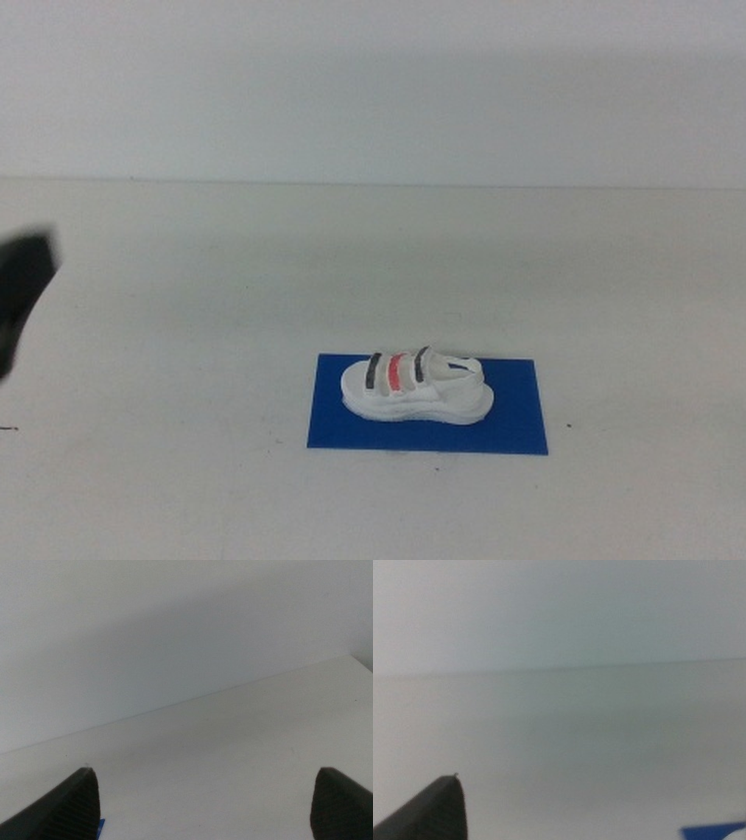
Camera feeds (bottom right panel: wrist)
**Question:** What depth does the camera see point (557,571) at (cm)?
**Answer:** 53.9 cm

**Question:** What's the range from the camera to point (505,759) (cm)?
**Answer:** 49.0 cm

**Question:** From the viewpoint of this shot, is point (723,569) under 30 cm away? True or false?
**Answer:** False

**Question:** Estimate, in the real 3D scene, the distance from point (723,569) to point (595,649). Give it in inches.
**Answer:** 7.4 in

